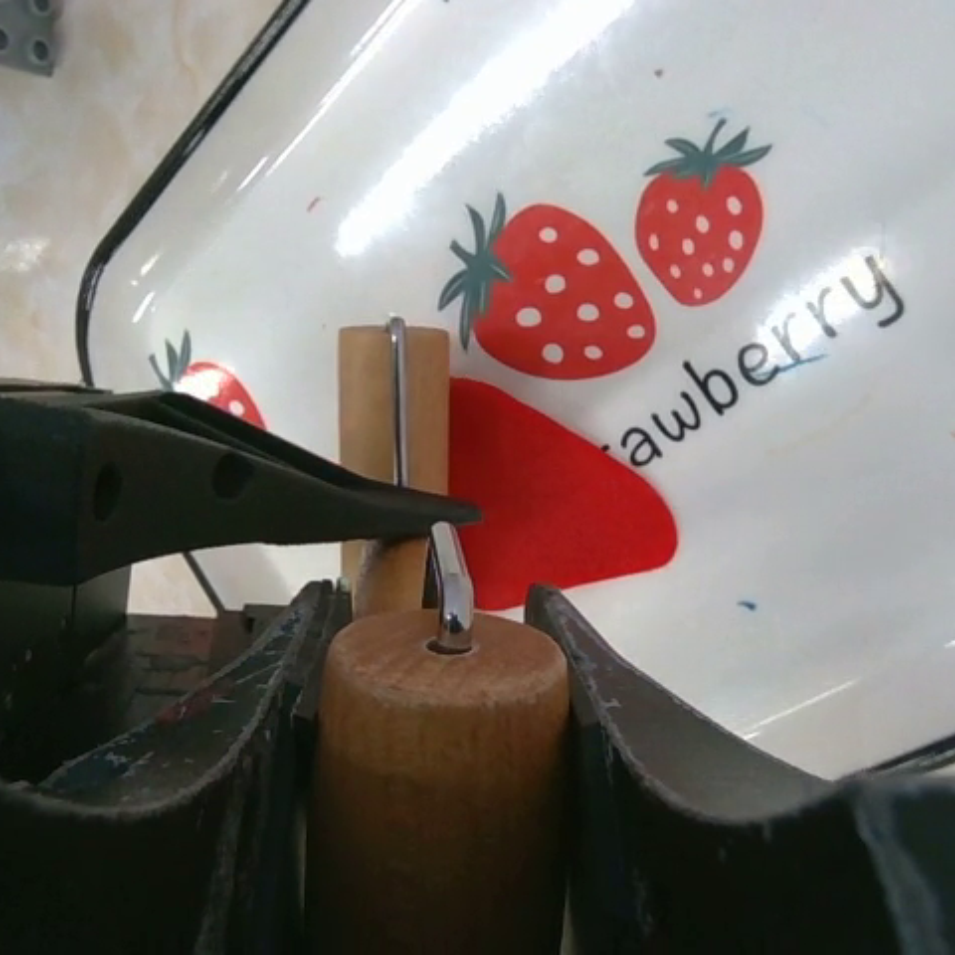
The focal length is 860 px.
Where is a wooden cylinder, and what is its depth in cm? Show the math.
Location: (438, 770)
Endpoints: (312, 780), (565, 786)
Size in pixels = √((565 − 312)² + (786 − 780)²) = 253 px
Physical size ≈ 2.9 cm
Depth = focal length × physical size ÷ size in pixels = 860 × 2.9 ÷ 253 = 9.9 cm
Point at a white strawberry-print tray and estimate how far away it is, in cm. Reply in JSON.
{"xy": [854, 259], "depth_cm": 20.3}
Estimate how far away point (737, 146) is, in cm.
21.0
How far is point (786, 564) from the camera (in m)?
0.223
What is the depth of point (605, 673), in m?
0.101
